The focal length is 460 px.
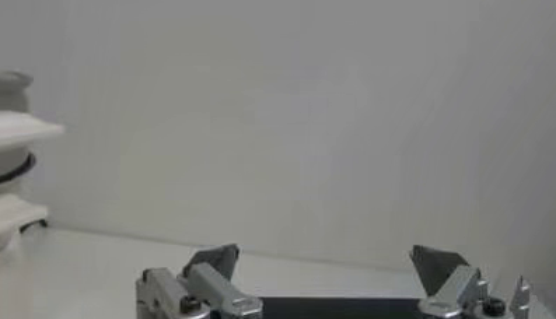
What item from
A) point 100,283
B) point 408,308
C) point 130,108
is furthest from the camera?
point 130,108

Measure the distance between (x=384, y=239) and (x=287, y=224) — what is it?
0.129 meters

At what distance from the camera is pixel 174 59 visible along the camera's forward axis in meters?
0.600

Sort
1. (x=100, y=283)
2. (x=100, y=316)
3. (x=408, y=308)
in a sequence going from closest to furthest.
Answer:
(x=408, y=308)
(x=100, y=316)
(x=100, y=283)

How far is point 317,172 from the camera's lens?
596 millimetres

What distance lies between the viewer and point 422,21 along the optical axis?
538mm

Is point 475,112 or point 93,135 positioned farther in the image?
point 93,135

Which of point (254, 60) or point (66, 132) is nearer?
point (254, 60)

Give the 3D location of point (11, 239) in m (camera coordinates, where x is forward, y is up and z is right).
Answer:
(0.393, -0.066, -0.220)

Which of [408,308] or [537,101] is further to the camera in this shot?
[537,101]

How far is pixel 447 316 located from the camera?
0.145 m

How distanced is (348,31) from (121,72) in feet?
0.993

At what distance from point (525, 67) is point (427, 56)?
117mm

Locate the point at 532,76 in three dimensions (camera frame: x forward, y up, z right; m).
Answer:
(0.530, 0.100, 0.307)

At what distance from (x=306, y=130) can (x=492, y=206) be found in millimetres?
256

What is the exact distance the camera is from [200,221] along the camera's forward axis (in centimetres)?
63.4

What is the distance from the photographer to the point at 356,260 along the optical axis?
2.003ft

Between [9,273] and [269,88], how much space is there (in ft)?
1.122

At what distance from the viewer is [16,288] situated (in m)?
0.390

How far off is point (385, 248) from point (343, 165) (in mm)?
124

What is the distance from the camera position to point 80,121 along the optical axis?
2.091 feet

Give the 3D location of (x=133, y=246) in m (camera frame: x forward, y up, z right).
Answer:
(0.619, -0.115, -0.189)

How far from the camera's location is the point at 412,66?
55.0 cm
